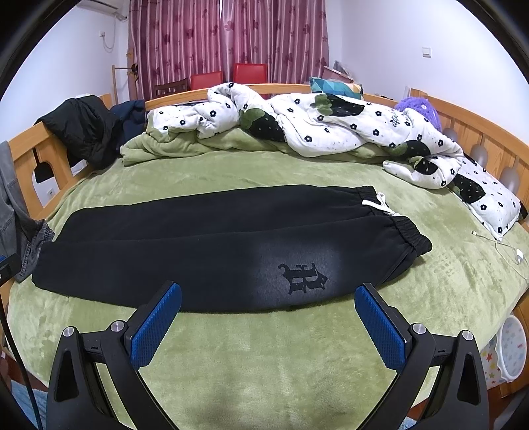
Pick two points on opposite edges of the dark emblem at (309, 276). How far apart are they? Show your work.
Actual size ≈ 6.1 cm
Edge pixels: (286, 279), (325, 275)
Size in the image = √((325 - 286)² + (279 - 275)²) = 39 px
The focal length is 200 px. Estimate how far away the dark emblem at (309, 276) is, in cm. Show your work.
Depth = focal length · actual size / size in the image = 200 · 6.1 / 39 = 31.3 cm
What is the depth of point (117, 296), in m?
0.264
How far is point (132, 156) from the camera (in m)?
0.723
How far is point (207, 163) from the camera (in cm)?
67.7
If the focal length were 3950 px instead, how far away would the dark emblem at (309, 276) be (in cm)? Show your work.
Depth = focal length · actual size / size in the image = 3950 · 6.1 / 39 = 617.8 cm
